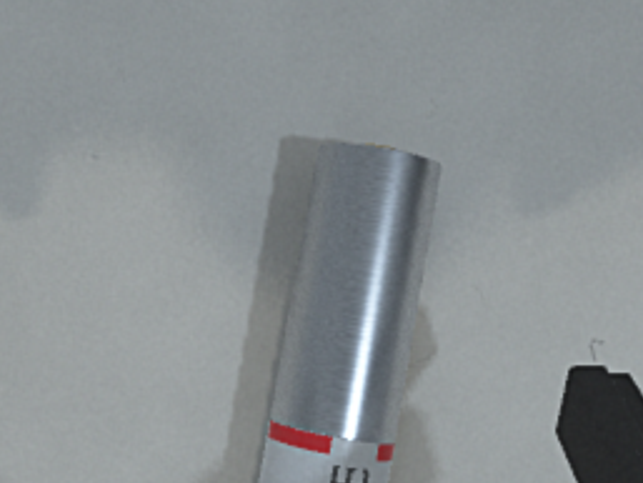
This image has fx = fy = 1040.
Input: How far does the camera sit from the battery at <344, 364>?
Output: Approx. 16.5cm
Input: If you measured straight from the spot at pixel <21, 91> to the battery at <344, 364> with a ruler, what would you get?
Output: Approx. 7.6cm
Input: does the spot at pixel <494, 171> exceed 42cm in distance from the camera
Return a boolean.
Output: False
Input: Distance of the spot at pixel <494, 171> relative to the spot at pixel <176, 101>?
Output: Approx. 5.8cm
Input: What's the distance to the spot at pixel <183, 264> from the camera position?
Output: Approx. 18.4cm
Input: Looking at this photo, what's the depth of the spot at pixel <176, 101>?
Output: Approx. 18.6cm
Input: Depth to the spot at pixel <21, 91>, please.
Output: Approx. 18.3cm
